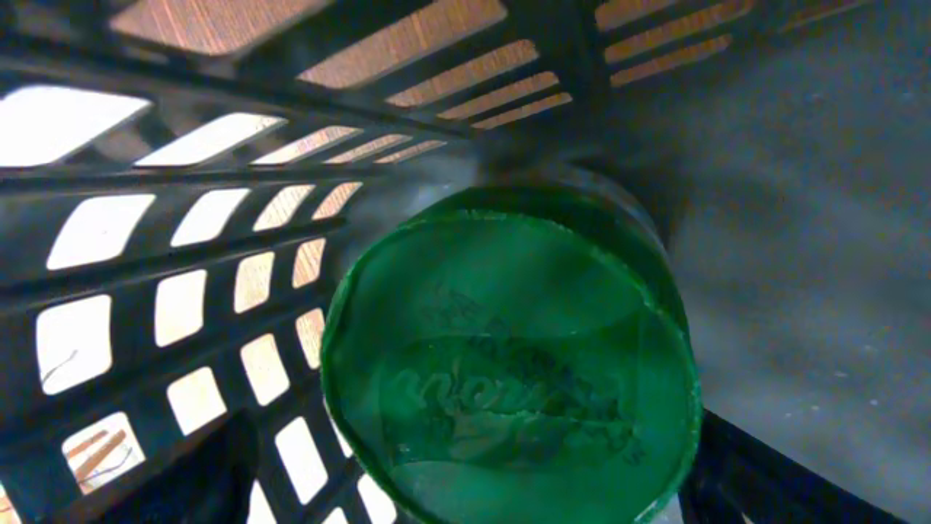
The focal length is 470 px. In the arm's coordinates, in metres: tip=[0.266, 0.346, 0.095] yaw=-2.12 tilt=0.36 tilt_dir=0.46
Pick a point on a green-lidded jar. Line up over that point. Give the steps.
Green-lidded jar: pixel (509, 366)
Where the gripper would land: (461, 430)
Error right in the picture: about 0.010 m
Error up in the picture: about 0.019 m
Picture right, in the arm's axes = (cos(yaw), sin(yaw)) = (cos(-2.12), sin(-2.12)) = (-0.522, -0.853)
Picture up, in the arm's axes = (-sin(yaw), cos(yaw)) = (0.853, -0.522)
Move = error right * picture right + error up * picture up = 0.010 * (-0.522, -0.853) + 0.019 * (0.853, -0.522) = (0.011, -0.018) m
Goal = tip + move = (0.266, 0.346) + (0.011, -0.018) = (0.277, 0.328) m
Distance to move = sqrt(0.011^2 + (-0.018)^2) = 0.021 m
Lined up to begin with (within 0.02 m)? 0.021 >= 0.02, so no
